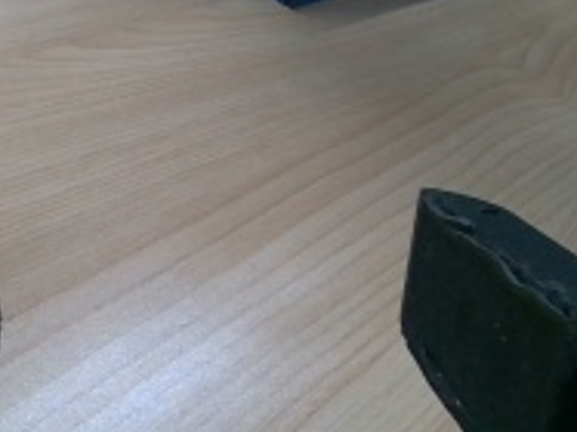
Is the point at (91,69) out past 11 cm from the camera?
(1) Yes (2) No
1
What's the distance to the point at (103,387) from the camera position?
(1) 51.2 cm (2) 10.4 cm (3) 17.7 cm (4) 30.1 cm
3
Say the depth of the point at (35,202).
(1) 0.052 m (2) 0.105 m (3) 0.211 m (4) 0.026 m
3
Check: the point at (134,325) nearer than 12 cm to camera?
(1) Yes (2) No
2
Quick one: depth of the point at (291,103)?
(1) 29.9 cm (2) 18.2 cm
1
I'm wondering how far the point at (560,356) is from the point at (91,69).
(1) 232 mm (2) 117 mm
1
